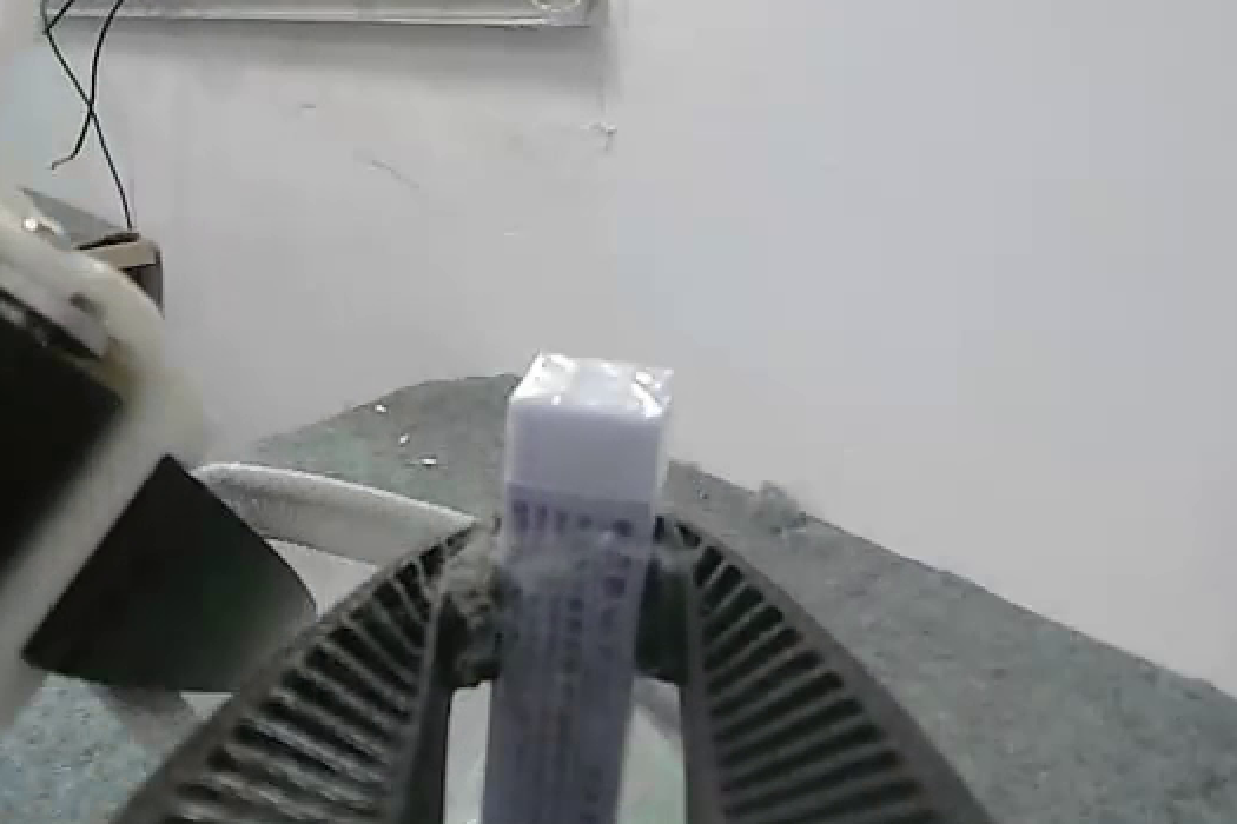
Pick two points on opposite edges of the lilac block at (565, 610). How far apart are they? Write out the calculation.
Real size ≈ 1.5 cm
Edge pixels: (500, 603), (638, 618)
Size in pixels = √((638 - 500)² + (618 - 603)²) = 139 px
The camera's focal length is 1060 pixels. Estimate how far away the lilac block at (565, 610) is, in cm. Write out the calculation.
Depth = focal length × real size / size in pixels = 1060 × 1.5 / 139 = 11.4 cm
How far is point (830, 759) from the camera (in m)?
0.090
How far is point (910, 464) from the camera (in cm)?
48.2
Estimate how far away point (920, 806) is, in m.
0.084
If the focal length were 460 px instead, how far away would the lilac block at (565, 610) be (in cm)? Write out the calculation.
Depth = focal length × real size / size in pixels = 460 × 1.5 / 139 = 5.0 cm
